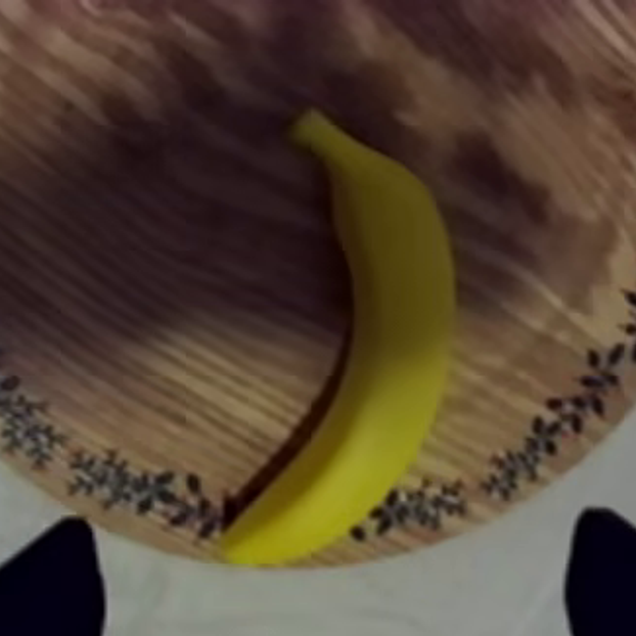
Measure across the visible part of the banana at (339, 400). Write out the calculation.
Real size: about 12.9 cm
Endpoints: (308, 557), (387, 159)
Apparent size = sqrt((387 - 308)^2 + (557 - 159)^2) = 406 px
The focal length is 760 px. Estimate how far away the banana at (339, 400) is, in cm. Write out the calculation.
Depth = focal length * real size / apparent size = 760 * 12.9 / 406 = 24.1 cm
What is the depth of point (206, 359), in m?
0.247
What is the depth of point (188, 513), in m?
0.258
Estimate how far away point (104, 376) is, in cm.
23.7
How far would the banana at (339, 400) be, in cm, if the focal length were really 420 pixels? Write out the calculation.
Depth = focal length * real size / apparent size = 420 * 12.9 / 406 = 13.3 cm
